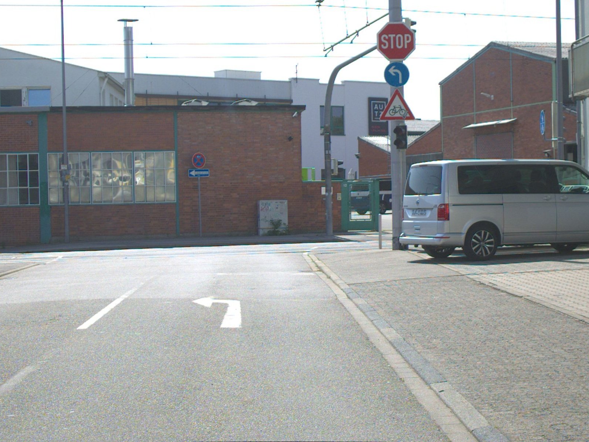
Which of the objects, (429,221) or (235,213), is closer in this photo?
(429,221)

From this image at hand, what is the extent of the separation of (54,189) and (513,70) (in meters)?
28.0

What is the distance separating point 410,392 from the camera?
9.78 m

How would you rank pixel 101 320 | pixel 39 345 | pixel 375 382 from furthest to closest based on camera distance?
pixel 101 320
pixel 39 345
pixel 375 382

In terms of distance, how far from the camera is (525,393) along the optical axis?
9.28 meters

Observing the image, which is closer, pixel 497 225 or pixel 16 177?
pixel 497 225

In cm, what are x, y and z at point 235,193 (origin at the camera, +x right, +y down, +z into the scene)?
(-229, -107, 4932)

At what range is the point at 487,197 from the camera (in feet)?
78.9

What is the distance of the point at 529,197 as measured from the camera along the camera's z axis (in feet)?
80.0

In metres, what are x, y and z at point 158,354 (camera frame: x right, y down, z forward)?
(-1.29, 1.25, 11.95)

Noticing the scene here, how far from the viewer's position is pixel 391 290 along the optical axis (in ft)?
62.8

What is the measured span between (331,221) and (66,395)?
40.9 m

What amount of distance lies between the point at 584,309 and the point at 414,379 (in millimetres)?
4645

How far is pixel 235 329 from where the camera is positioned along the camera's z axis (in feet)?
46.5

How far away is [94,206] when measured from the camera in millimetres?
48074

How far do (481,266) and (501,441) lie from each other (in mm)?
14762

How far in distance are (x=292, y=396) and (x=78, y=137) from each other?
1550 inches

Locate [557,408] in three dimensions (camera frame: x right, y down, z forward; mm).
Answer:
(1801, 1274, 8643)

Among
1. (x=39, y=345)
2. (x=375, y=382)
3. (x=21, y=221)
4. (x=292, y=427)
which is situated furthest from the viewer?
(x=21, y=221)

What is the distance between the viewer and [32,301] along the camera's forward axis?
1836cm

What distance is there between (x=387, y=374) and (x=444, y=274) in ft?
35.3

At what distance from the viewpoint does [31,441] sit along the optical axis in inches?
310
